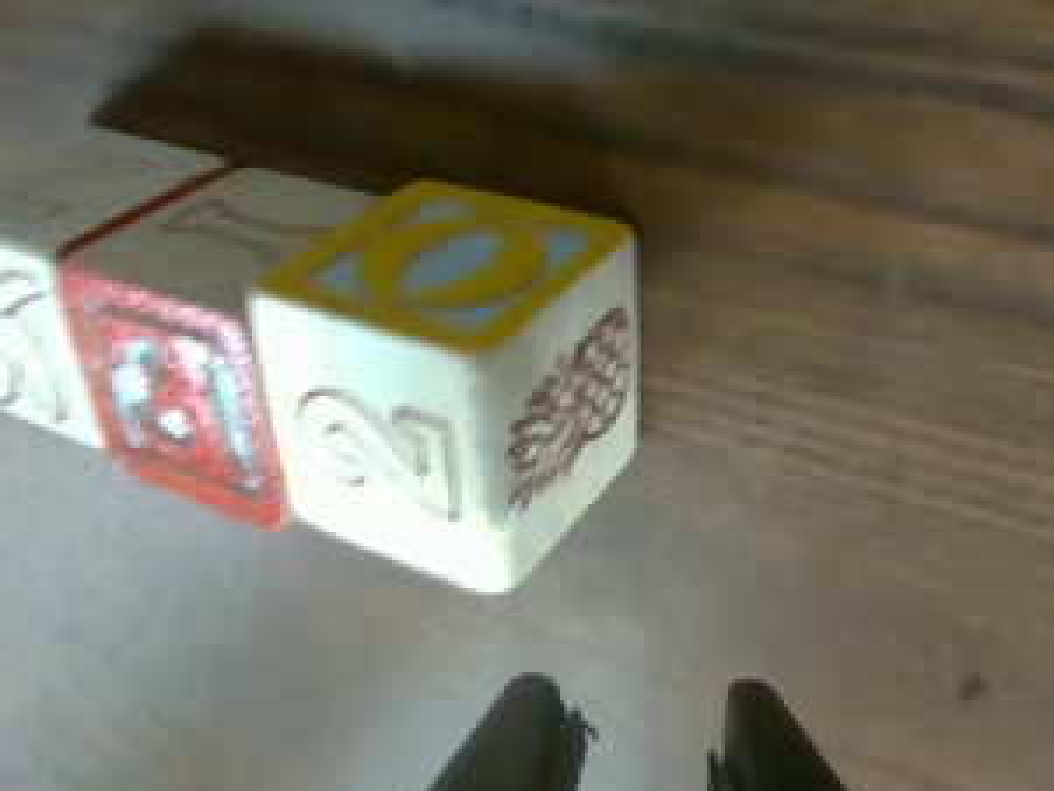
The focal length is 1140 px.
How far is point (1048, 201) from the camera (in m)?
0.102
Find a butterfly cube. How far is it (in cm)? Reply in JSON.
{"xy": [446, 323], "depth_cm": 10.8}
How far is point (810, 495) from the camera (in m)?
0.131
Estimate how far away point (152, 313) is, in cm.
12.3
